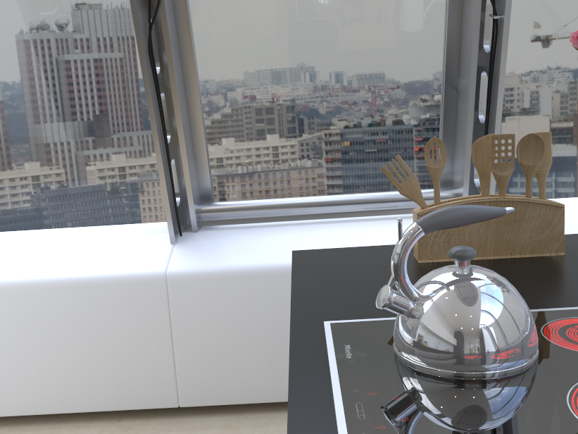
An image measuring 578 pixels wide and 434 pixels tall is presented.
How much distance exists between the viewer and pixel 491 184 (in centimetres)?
257

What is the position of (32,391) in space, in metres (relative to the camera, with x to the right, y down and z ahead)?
(-1.06, 0.72, 2.59)

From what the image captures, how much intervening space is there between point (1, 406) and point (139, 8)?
1.71m

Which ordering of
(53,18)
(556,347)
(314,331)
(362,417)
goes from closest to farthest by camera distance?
(362,417) → (556,347) → (314,331) → (53,18)

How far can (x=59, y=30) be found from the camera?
2589mm

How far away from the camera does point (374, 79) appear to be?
2.68 m

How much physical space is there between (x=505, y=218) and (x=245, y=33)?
4.94ft

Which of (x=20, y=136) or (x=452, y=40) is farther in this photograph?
(x=20, y=136)

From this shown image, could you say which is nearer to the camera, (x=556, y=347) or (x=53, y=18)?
(x=556, y=347)

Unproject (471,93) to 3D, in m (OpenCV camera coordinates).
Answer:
(0.73, -0.49, 2.50)

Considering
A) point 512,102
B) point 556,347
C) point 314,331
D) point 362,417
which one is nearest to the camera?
point 362,417

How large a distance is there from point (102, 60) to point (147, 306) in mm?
1056

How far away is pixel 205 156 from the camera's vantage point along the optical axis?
2.81 m

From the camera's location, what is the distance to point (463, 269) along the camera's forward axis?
37.8 inches

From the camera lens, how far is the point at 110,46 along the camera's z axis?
2.62 m

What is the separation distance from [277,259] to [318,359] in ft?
5.07

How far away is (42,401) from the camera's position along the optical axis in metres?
2.60

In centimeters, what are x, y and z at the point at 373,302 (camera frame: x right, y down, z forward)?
(17, 17, 125)

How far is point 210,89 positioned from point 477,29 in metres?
1.12

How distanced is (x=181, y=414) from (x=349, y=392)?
196cm

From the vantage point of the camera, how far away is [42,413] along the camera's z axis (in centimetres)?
261

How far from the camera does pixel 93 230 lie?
9.80 ft
